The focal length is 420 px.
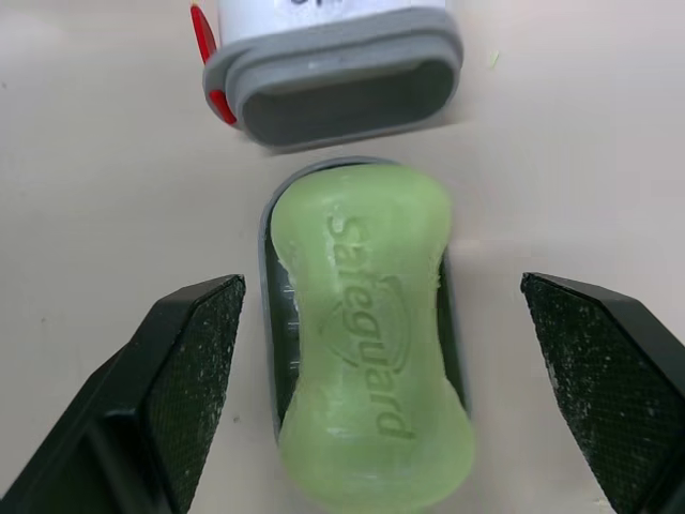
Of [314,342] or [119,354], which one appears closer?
[119,354]

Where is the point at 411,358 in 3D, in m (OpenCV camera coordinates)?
(0.016, 0.024, 0.101)

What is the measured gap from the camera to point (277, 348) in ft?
0.41

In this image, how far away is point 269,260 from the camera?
13.5cm

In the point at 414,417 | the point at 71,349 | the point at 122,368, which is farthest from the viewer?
the point at 71,349

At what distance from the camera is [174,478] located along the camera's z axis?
64 mm

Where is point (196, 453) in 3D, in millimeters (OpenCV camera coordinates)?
(-26, 34, 72)

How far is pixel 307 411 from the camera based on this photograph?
101 mm

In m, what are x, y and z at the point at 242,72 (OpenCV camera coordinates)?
(-0.028, -0.052, 0.115)

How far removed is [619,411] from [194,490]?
73mm

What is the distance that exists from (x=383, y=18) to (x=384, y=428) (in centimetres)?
10.5

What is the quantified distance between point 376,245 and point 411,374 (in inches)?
1.27

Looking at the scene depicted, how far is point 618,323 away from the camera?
0.223 feet

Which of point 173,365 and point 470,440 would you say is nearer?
point 173,365

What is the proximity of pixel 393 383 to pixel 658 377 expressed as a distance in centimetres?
5.3

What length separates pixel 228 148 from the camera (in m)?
0.15

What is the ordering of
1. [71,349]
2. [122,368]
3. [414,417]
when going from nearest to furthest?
[122,368] → [414,417] → [71,349]

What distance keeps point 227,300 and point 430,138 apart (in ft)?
0.31

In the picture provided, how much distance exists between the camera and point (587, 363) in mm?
76

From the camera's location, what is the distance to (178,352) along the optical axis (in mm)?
65

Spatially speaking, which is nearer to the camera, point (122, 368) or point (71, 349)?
point (122, 368)

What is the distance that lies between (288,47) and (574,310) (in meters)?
0.10

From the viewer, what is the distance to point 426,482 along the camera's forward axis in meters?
0.09
